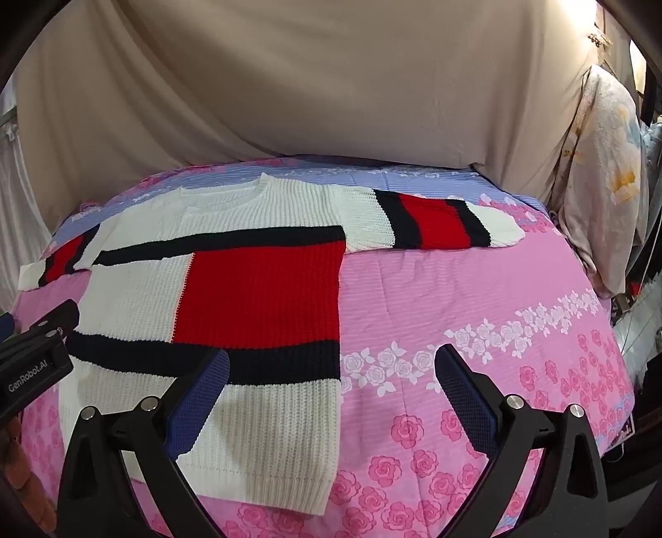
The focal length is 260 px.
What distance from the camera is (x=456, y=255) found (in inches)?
13.97

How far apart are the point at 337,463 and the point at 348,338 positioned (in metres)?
0.14

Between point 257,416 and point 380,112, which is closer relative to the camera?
point 257,416

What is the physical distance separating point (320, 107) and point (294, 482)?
0.63 m

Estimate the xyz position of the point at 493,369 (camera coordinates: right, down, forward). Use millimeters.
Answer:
(190, 107, 241)

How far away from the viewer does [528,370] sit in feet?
0.77

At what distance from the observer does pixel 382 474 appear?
18.2cm

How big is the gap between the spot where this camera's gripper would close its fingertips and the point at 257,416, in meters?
0.15

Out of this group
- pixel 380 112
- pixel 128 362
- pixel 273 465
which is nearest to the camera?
pixel 273 465

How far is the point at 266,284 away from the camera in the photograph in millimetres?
318

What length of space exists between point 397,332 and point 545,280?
30.8cm

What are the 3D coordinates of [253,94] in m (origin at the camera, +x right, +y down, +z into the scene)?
(-0.169, -0.399, 0.435)

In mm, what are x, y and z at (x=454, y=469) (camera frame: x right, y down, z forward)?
(122, 189, 176)

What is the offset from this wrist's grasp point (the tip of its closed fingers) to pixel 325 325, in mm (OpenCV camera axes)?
(-6, 17, 156)

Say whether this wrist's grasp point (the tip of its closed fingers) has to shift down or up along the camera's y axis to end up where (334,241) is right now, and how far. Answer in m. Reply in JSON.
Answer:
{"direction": "up", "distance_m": 0.090}

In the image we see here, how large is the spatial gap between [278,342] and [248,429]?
0.330 feet

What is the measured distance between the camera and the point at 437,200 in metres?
0.45

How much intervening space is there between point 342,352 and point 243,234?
23.9 cm

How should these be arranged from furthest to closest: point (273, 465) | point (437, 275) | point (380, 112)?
point (380, 112)
point (437, 275)
point (273, 465)

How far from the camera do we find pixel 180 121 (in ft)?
1.54

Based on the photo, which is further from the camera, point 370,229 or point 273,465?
point 370,229

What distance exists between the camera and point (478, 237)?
38.5 centimetres

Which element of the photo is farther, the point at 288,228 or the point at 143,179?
the point at 143,179

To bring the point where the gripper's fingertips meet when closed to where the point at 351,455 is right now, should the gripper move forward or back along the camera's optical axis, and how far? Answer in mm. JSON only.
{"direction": "forward", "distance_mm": 66}

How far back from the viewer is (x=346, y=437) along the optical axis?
0.21m

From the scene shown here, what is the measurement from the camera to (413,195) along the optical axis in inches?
18.45

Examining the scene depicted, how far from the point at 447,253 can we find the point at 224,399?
35.2cm
